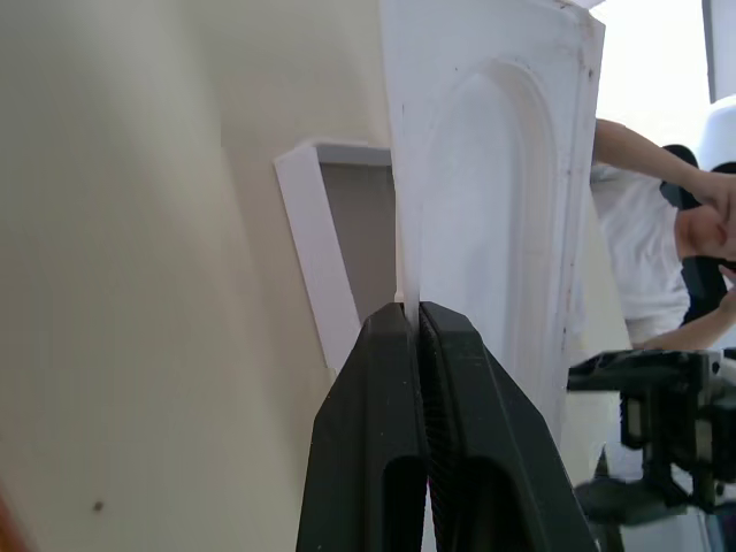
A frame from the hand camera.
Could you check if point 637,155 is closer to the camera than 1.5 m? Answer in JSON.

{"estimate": true}

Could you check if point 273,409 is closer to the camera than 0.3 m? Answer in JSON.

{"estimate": true}

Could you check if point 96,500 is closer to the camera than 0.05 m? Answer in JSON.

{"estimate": false}

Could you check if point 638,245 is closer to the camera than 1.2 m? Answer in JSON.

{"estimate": true}

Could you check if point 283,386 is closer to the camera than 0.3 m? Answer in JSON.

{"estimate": true}

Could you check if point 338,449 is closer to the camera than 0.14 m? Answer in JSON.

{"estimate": true}

